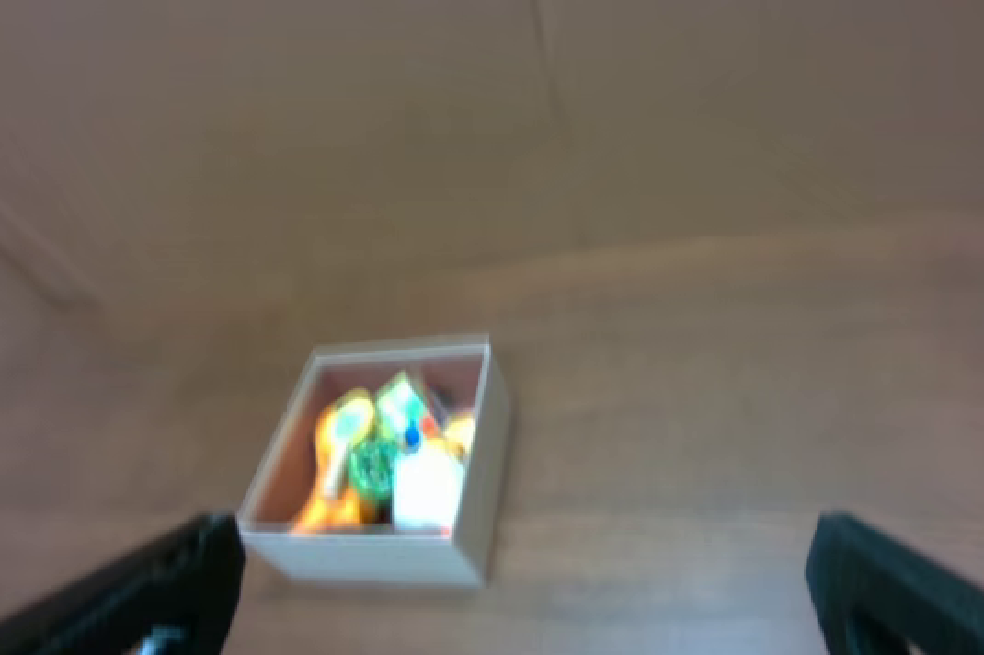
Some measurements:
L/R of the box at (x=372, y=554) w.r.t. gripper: left
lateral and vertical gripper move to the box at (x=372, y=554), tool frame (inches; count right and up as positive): (-5, -11)
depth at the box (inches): 19
